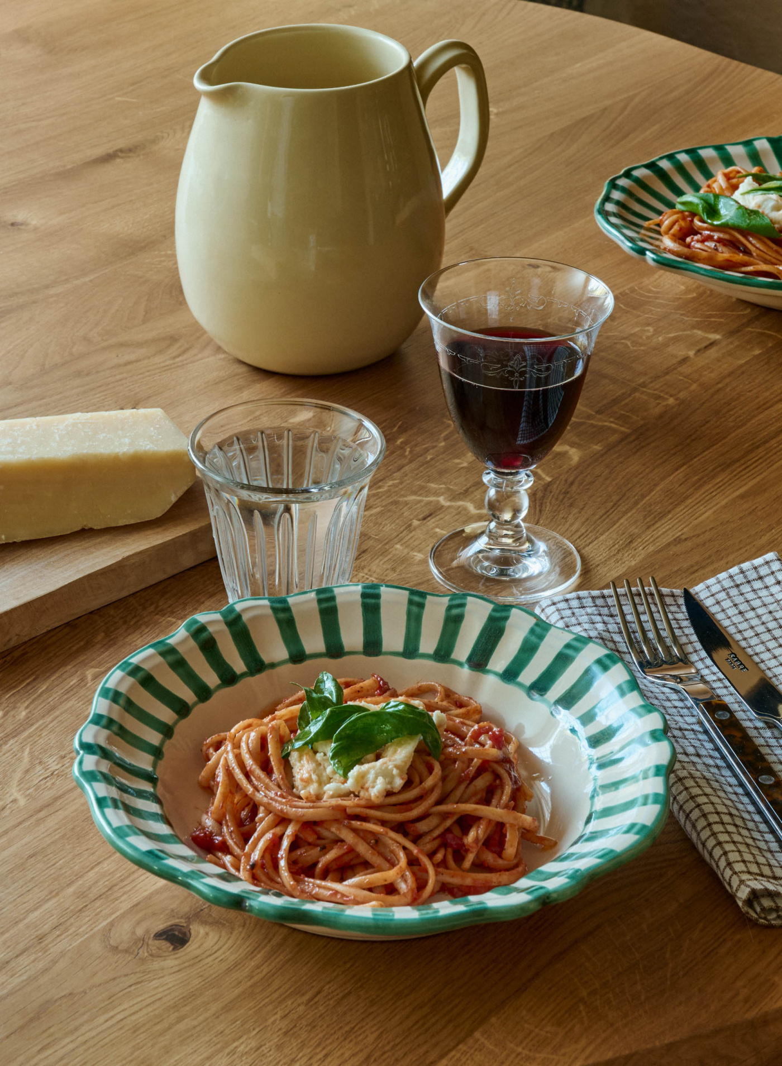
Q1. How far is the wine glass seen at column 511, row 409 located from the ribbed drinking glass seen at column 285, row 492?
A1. 12.7 centimeters

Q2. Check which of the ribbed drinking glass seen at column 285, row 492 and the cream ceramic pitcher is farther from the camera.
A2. the cream ceramic pitcher

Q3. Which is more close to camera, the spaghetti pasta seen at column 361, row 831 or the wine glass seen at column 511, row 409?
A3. the spaghetti pasta

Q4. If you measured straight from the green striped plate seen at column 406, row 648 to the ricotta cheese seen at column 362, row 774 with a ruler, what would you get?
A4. 8.7 centimeters

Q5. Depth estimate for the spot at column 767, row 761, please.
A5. 69.5 centimeters

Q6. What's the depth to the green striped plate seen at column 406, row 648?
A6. 71.5 centimeters

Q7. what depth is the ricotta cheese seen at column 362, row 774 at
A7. 64.3 centimeters

